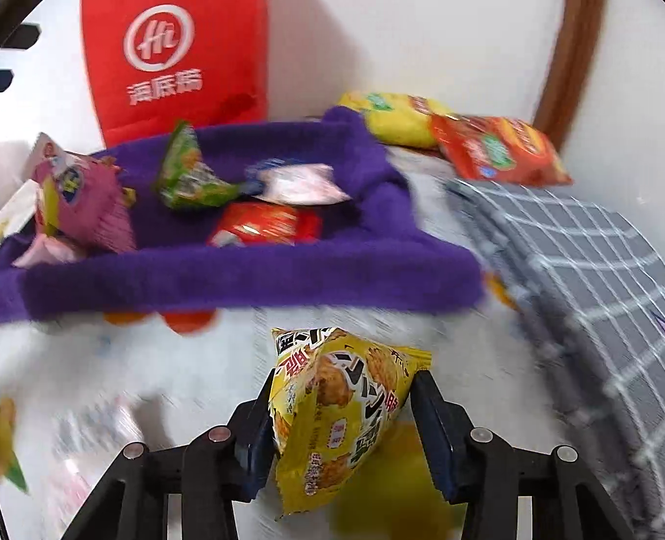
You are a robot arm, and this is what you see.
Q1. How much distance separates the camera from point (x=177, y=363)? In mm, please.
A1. Looks like 124 mm.

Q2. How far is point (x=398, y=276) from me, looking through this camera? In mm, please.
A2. 145 mm, roughly.

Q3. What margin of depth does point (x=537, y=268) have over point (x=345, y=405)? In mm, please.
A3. Point (x=537, y=268) sits 74 mm further back.

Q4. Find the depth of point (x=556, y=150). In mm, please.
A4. 409 mm, roughly.

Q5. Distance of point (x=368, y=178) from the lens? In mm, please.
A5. Roughly 194 mm.

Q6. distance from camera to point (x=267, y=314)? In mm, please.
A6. 147 mm from the camera.

